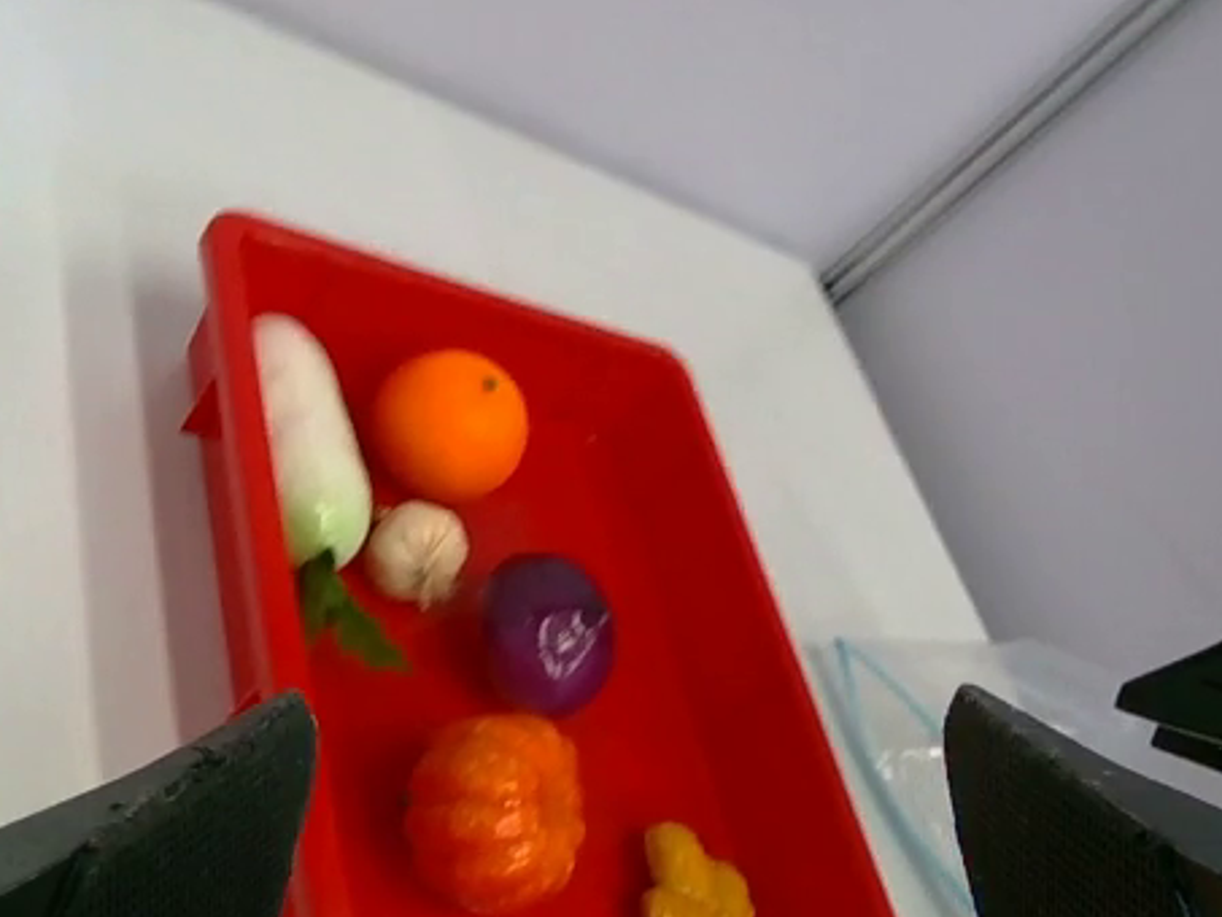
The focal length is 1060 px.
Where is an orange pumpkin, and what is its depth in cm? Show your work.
Position in the image: (495, 796)
Edges: (481, 719), (504, 912)
Apparent size = sqrt((504 - 481)^2 + (912 - 719)^2) = 194 px
Physical size: about 7.4 cm
Distance = focal length * physical size / apparent size = 1060 * 7.4 / 194 = 40.4 cm
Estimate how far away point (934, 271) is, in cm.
107.6
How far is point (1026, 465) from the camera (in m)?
0.99
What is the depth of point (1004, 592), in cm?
99.1
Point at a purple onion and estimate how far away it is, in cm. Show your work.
Position in the image: (548, 616)
Edges: (486, 635), (613, 635)
Apparent size = 613 - 486 = 127 px
Physical size: about 5.9 cm
Distance = focal length * physical size / apparent size = 1060 * 5.9 / 127 = 49.2 cm
